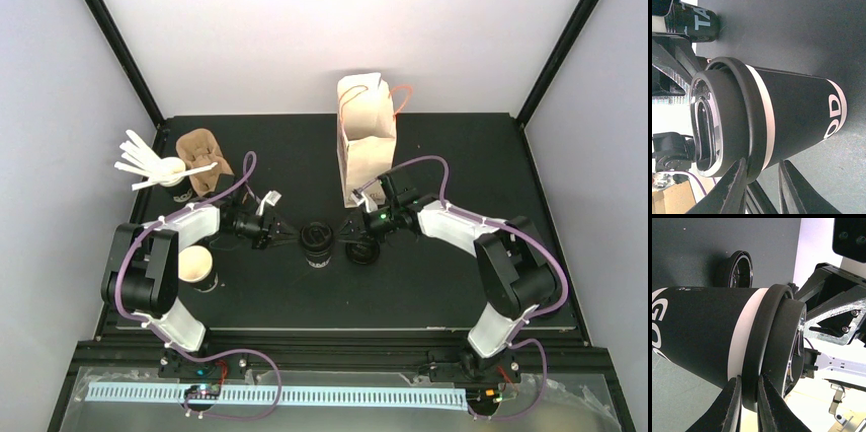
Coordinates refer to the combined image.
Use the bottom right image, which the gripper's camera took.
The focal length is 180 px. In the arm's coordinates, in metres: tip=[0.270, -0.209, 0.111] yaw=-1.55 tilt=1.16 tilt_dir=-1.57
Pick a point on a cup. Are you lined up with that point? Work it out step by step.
Cup: pixel (698, 334)
Spot straight below the gripper: (714, 374)
Gap right in the image ≈ 0.004 m
Gap up in the image ≈ 0.023 m
Image right, in the arm's axes = (cos(yaw), sin(yaw)) = (cos(-1.55), sin(-1.55)) = (0.021, -1.000)
Image up, in the arm's axes = (-sin(yaw), cos(yaw)) = (1.000, 0.021)
Move = gap right × image right + gap up × image up = 0.004 × (0.021, -1.000) + 0.023 × (1.000, 0.021) = (0.023, -0.004) m
Target = tip + move = (0.270, -0.209) + (0.023, -0.004) = (0.293, -0.213) m
Distance to move = √(0.023² + (-0.004)²) = 0.023 m
Lined up (within 0.02 m)? 0.023 ≥ 0.02, so no
